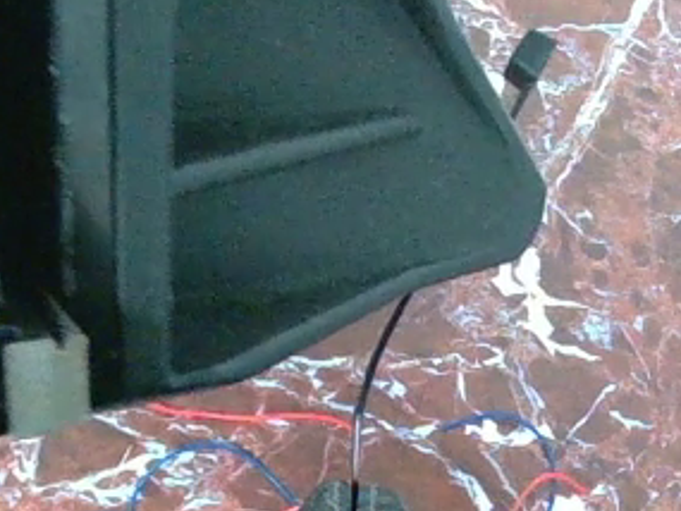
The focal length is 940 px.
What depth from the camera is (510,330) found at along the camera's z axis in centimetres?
45.2

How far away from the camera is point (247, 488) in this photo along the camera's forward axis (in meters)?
0.40

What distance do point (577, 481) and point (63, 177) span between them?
38.1 centimetres

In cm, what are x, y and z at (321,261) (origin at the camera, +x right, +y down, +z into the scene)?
(-0.2, 0.1, 12.2)

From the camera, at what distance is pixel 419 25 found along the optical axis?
0.12 metres

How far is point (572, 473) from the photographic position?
424mm

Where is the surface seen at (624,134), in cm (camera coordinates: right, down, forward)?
(15.4, -6.4, 51.6)

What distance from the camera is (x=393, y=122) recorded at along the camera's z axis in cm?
12.0

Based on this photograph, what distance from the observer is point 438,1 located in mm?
112

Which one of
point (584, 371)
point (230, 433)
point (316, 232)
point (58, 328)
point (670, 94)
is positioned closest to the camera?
point (58, 328)

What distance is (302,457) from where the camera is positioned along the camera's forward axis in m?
0.41

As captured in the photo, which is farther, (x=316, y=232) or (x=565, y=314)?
(x=565, y=314)

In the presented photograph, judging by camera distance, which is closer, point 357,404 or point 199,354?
point 199,354

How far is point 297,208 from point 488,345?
34.3cm

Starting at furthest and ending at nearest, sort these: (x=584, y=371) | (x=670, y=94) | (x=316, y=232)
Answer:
(x=670, y=94) → (x=584, y=371) → (x=316, y=232)

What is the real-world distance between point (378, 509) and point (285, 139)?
5.1 centimetres

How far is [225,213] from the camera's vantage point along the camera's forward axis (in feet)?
0.36

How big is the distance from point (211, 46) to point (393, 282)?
4.3 centimetres

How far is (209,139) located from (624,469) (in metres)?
0.37

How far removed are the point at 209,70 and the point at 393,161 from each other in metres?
0.03

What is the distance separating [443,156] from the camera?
0.13m

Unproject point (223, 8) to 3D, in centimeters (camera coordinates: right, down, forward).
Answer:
(-1.2, -2.5, 10.1)
